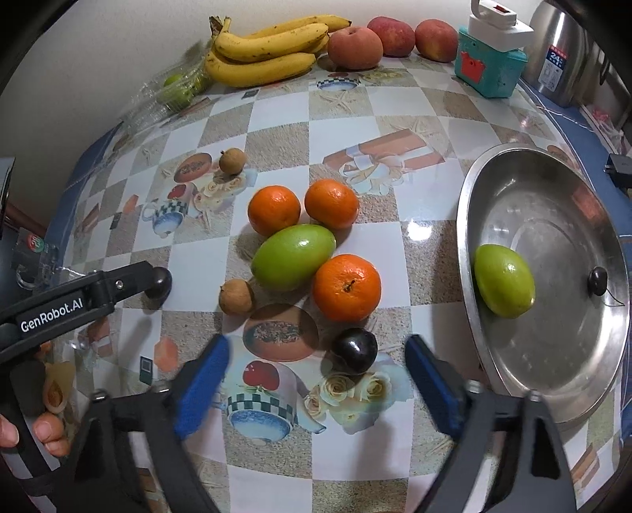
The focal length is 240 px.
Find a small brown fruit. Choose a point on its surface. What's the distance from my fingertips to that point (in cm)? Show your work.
Where the fingertips would meet: at (316, 338), depth ≈ 12.9 cm
Small brown fruit: at (236, 293), depth ≈ 15.0 cm
Ahead = object depth - fingertip depth = 15.0 - 12.9 = 2.1 cm
Right of the fingertips ≈ -5.2 cm
Down from the fingertips ≈ -2.3 cm
Straight-line distance = √(ahead² + right² + down²) = √(2.1² + (-5.2)² + (-2.3)²) = 6.1 cm
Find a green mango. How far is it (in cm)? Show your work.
Location: (288, 259)
Edges: (261, 285), (321, 226)
Size in pixels = √((321 - 261)² + (285 - 226)²) = 84 px
Physical size ≈ 5.1 cm
Distance from the camera = focal length · physical size / size in pixels = 240 · 5.1 / 84 = 14.6 cm
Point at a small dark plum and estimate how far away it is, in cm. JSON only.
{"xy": [354, 348], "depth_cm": 12.8}
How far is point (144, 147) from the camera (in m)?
0.268
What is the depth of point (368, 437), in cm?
12.7
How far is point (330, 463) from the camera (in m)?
0.125
